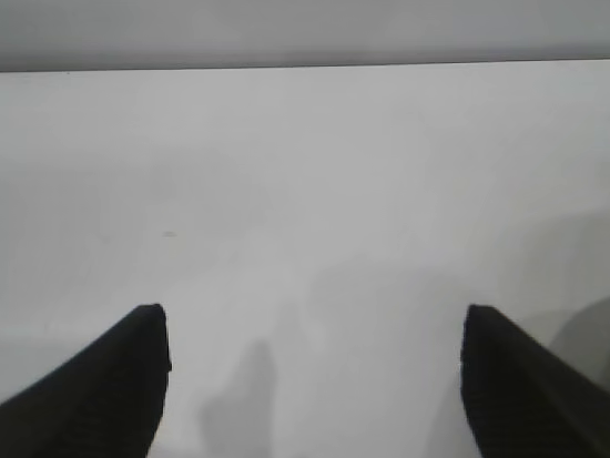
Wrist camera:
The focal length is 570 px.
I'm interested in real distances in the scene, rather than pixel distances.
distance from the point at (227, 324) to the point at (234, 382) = 26 mm.
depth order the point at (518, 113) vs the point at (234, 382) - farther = The point at (518, 113).
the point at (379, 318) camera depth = 296 mm.
